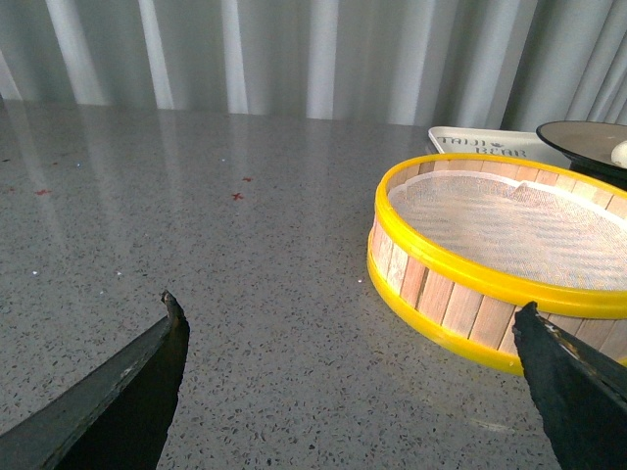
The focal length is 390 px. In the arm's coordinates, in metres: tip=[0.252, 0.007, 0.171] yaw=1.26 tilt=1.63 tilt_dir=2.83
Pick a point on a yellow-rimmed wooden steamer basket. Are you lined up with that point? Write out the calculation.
Yellow-rimmed wooden steamer basket: pixel (458, 301)
Going straight down, the gripper lands: below the image
Offset right in the image ≈ 0.081 m
Offset up in the image ≈ 0.113 m
Image right, in the arm's axes = (cos(yaw), sin(yaw)) = (cos(1.26), sin(1.26)) = (0.306, 0.952)
Image up, in the arm's axes = (-sin(yaw), cos(yaw)) = (-0.952, 0.306)
Move = offset right · image right + offset up · image up = 0.081 · (0.306, 0.952) + 0.113 · (-0.952, 0.306) = (-0.083, 0.112) m
Goal = tip + move = (0.252, 0.007) + (-0.083, 0.112) = (0.169, 0.119) m
Length of the move = √((-0.083)² + 0.112²) = 0.139 m
Lined up (within 0.02 m)? 0.139 ≥ 0.02, so no
